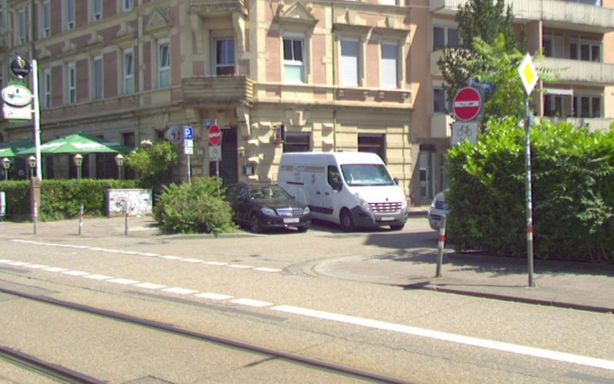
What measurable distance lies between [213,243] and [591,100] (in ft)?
82.9

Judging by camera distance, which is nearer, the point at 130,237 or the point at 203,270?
the point at 203,270

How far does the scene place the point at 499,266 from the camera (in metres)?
11.0

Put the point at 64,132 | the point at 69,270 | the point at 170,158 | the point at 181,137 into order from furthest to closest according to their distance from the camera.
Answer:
the point at 64,132, the point at 170,158, the point at 181,137, the point at 69,270

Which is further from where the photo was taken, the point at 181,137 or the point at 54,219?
the point at 54,219

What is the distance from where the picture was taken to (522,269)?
10.5 metres

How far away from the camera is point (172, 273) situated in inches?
434

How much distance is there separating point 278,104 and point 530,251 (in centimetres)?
1677

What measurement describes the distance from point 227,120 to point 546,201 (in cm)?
1744

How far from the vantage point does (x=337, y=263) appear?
12376 mm

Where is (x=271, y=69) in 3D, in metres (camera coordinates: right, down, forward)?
(-1.42, -4.79, 26.39)

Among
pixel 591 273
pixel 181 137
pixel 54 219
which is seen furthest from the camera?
pixel 54 219

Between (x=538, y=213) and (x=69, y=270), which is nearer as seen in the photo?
(x=538, y=213)

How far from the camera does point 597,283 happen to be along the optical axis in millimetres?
9066

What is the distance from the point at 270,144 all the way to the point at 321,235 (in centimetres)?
742

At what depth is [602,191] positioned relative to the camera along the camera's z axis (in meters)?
9.89

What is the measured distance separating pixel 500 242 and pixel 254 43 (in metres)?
17.3

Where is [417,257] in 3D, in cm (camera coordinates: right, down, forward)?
(217, 124, 1297)

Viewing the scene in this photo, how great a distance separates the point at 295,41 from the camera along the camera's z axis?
27.3 metres

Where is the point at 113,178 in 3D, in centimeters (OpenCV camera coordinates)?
(-888, -62, 3069)

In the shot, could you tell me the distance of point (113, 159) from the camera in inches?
1201

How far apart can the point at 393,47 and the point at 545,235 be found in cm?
2000

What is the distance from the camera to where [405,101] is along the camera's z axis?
29325 millimetres
